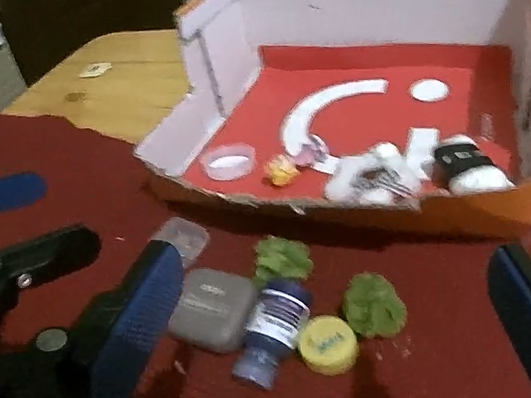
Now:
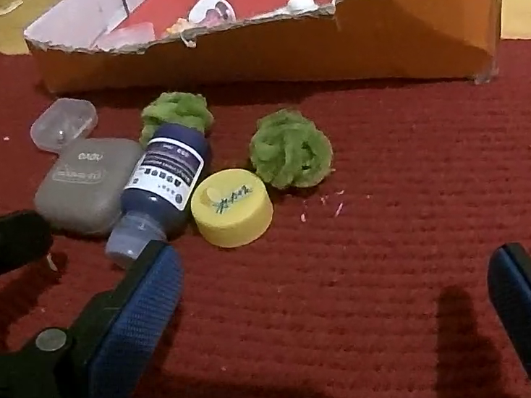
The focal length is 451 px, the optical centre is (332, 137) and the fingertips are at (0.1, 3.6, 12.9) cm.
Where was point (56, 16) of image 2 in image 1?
[162, 133]
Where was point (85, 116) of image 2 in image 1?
[199, 238]
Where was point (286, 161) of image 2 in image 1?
[372, 322]
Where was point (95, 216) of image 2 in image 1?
[220, 341]
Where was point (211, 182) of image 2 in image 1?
[314, 327]
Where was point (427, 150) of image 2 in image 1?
[478, 309]
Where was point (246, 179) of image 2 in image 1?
[340, 327]
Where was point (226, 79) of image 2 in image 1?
[321, 220]
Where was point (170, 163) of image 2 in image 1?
[284, 314]
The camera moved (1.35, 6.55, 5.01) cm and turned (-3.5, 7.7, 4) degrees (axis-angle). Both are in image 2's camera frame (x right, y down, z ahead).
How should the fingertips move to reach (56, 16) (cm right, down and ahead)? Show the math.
Match in image 1: (162, 133)
Lens distortion: too large to triangulate
Depth ≈ 24.8 cm
Right of the camera ≈ -18.2 cm
Down from the camera ≈ -8.0 cm
From the fingertips = (right, down, depth) - fingertips = (-18.2, -8.0, 24.8) - (0.1, 3.6, 12.9) = (-18.3, -11.6, 11.9) cm
If I closed now, would that point be between the fingertips? no
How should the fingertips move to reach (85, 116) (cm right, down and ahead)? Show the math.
Match in image 1: (199, 238)
Lens distortion: too large to triangulate
Depth ≈ 20.9 cm
Right of the camera ≈ -12.8 cm
Down from the camera ≈ -1.1 cm
From the fingertips = (right, down, depth) - fingertips = (-12.8, -1.1, 20.9) - (0.1, 3.6, 12.9) = (-12.9, -4.7, 8.0) cm
If I closed now, would that point be between the fingertips? no
